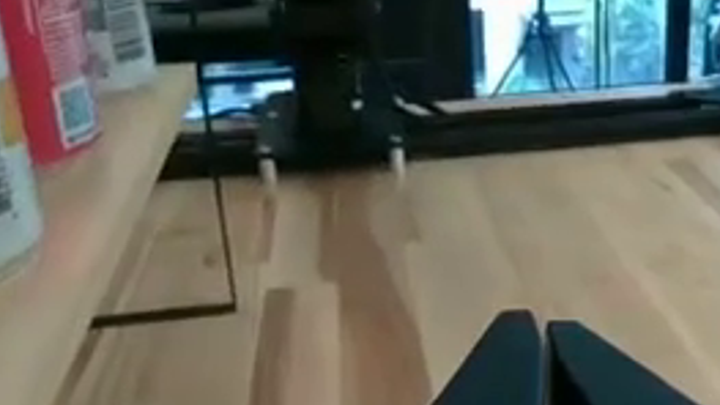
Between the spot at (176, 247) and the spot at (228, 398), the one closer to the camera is the spot at (228, 398).
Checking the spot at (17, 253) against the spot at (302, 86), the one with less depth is the spot at (17, 253).
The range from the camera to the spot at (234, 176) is 759mm.
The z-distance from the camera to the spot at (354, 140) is 750mm.
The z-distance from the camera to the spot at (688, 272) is 526mm.
